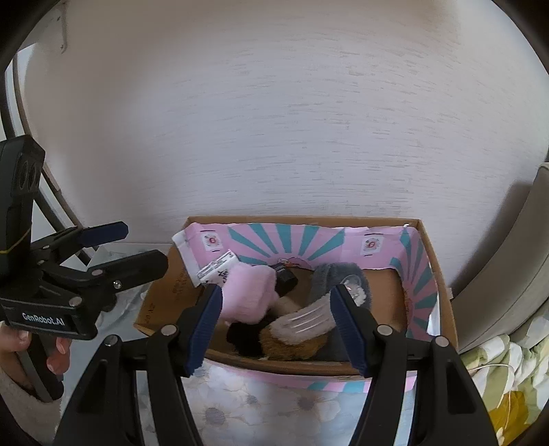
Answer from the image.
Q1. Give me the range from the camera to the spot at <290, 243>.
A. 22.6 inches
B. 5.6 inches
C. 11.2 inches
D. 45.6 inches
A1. C. 11.2 inches

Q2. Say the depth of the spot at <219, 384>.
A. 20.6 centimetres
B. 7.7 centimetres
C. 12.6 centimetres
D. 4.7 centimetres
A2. A. 20.6 centimetres

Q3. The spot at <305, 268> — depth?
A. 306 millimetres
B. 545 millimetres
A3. A. 306 millimetres

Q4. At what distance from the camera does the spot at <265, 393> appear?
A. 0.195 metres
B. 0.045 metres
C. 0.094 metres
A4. A. 0.195 metres

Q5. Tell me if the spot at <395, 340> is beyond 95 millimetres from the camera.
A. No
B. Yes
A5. A. No

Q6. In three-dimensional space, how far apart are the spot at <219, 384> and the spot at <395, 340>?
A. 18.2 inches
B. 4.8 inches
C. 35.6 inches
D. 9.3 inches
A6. D. 9.3 inches

